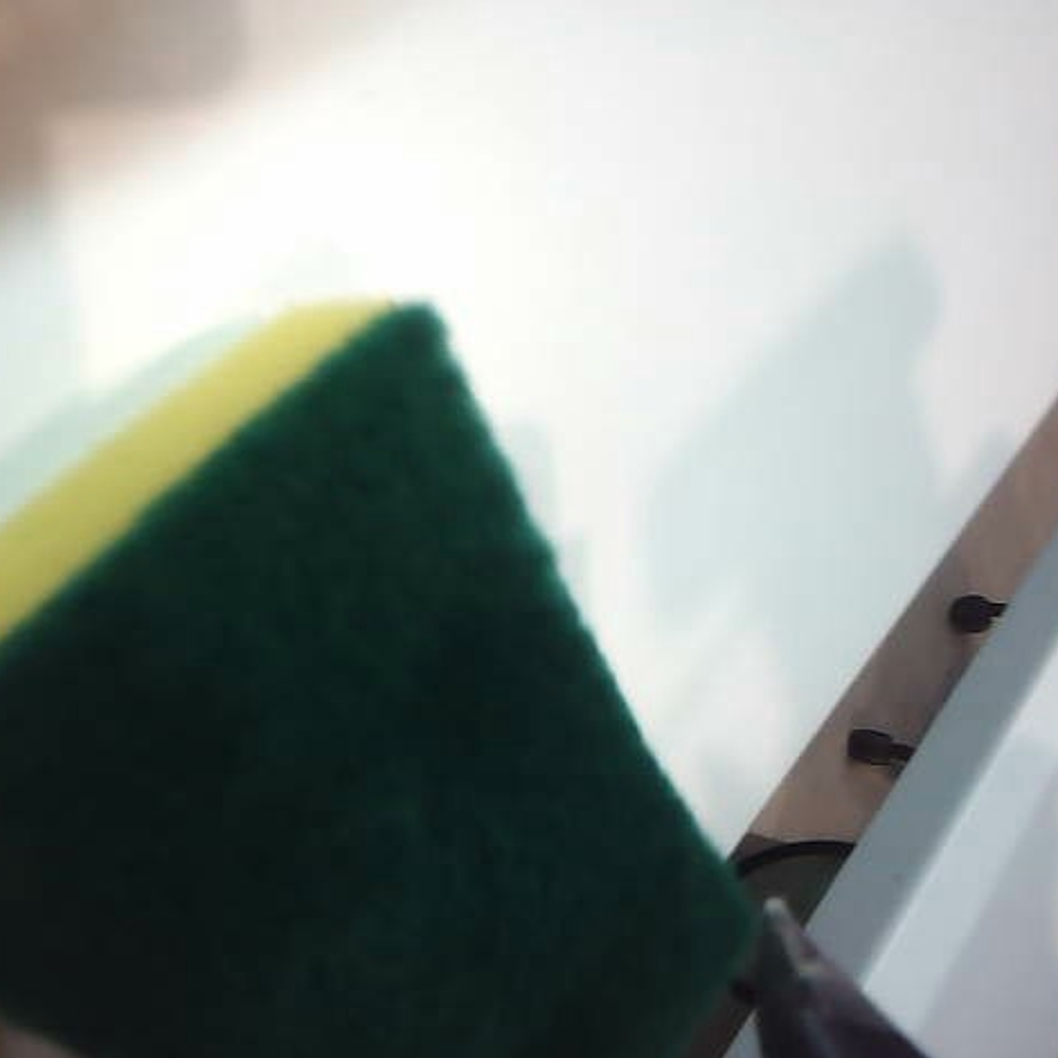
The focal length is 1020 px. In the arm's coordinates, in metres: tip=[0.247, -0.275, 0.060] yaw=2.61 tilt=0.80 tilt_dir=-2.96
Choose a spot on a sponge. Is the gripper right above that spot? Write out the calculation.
Sponge: at (246, 770)
Spot straight below the gripper: (315, 925)
Gap right in the image ≈ -0.007 m
Gap up in the image ≈ 0.017 m
Image right, in the arm's axes = (cos(yaw), sin(yaw)) = (cos(2.61), sin(2.61)) = (-0.862, 0.507)
Image up, in the arm's axes = (-sin(yaw), cos(yaw)) = (-0.507, -0.862)
Move = gap right × image right + gap up × image up = -0.007 × (-0.862, 0.507) + 0.017 × (-0.507, -0.862) = (-0.003, -0.018) m
Goal = tip + move = (0.247, -0.275) + (-0.003, -0.018) = (0.244, -0.293) m
Length of the move = √((-0.003)² + (-0.018)²) = 0.018 m
Lined up (within 0.02 m)? 0.018 < 0.02, so yes
